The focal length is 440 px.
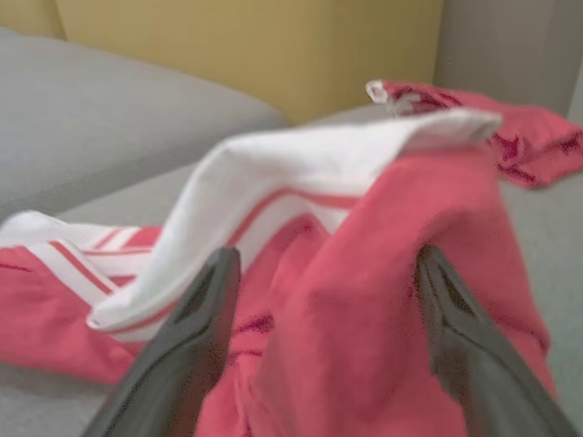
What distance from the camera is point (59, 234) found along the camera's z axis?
245 millimetres

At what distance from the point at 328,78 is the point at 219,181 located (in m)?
0.571

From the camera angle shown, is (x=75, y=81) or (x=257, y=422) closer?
(x=257, y=422)

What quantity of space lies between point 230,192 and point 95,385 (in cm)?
10.6

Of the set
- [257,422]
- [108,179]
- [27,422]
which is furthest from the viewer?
[108,179]

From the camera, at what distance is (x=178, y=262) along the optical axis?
15.4cm

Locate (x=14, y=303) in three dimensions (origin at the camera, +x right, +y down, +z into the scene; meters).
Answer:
(-0.109, 0.033, 0.180)

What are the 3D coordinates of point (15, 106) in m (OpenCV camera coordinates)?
(-0.363, -0.148, 0.605)

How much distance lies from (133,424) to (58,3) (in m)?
1.555

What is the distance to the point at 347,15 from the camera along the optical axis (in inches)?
24.69

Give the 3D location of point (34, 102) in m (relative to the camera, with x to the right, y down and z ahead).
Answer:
(-0.345, -0.156, 0.617)

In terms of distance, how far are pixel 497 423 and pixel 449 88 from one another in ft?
2.815

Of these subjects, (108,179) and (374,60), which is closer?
(108,179)

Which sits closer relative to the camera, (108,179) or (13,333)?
(13,333)

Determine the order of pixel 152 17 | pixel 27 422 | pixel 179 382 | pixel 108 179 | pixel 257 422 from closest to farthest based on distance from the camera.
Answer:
pixel 179 382
pixel 257 422
pixel 27 422
pixel 108 179
pixel 152 17

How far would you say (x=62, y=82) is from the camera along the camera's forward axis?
711 millimetres

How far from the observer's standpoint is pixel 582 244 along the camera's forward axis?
0.864 feet

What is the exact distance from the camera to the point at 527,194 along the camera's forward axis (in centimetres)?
31.7

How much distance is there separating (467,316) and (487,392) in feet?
0.051

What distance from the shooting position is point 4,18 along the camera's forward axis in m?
1.657

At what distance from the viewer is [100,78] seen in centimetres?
72.8

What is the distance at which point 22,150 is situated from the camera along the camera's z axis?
0.502 m

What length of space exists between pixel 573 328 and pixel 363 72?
1.803ft
